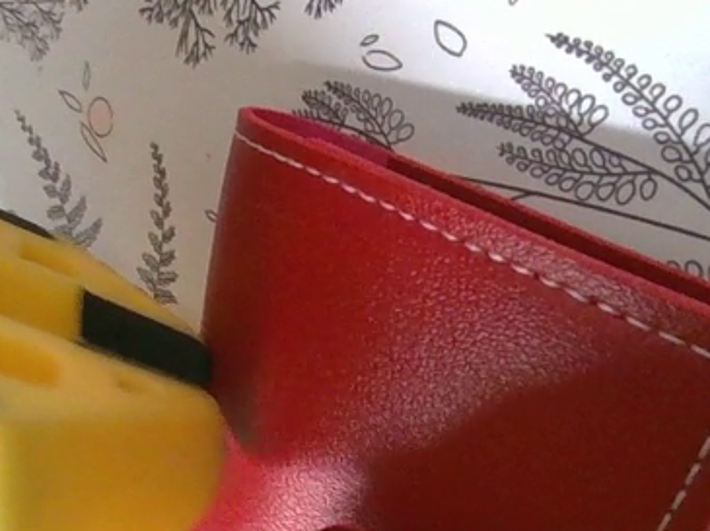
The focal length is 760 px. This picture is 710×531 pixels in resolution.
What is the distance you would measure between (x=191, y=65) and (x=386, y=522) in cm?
7.9

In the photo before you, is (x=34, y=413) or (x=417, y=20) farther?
(x=417, y=20)

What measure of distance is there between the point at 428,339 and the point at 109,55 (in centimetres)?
8.7

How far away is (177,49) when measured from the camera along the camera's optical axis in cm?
12.6

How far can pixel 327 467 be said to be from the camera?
94 mm

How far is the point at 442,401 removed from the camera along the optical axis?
3.26 inches

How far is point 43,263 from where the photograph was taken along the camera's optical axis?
4.61 inches

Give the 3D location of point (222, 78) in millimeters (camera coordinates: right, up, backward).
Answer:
(-21, 30, -121)

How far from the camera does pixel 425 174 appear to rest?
99 mm

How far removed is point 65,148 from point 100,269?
0.038 meters

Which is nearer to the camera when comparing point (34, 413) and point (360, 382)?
point (34, 413)

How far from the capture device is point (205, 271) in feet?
0.419

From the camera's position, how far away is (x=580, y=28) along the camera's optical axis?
89 mm

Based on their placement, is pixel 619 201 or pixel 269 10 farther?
pixel 269 10

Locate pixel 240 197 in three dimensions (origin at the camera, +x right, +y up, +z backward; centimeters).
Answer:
(-1.6, 0.9, -10.3)

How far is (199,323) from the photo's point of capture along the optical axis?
0.426 feet

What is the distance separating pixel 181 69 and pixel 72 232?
4.4 cm
